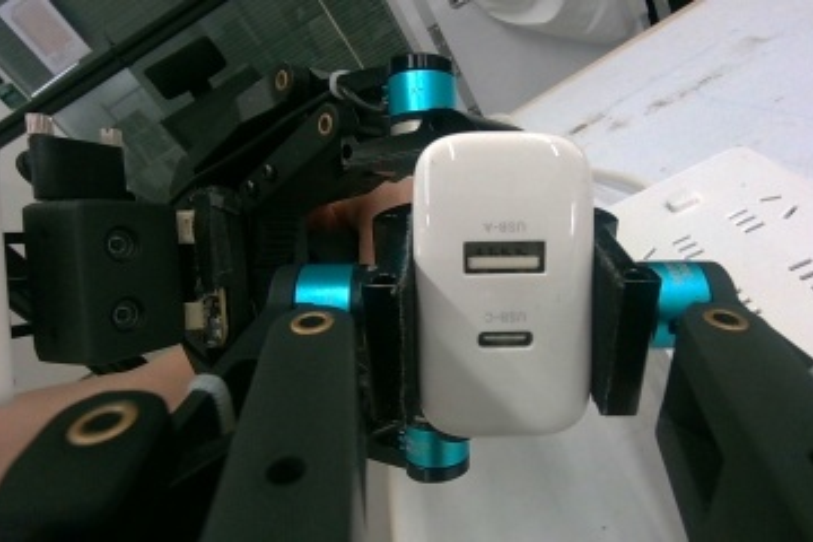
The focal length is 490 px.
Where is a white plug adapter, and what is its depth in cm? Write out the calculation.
Pixel: (502, 208)
Endpoints: (503, 132), (503, 434)
Apparent size = 434 - 132 = 302 px
Physical size: about 5.7 cm
Distance = focal length * physical size / apparent size = 490 * 5.7 / 302 = 9.2 cm
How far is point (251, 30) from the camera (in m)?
2.258
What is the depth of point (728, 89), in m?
0.363
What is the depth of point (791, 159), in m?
0.266
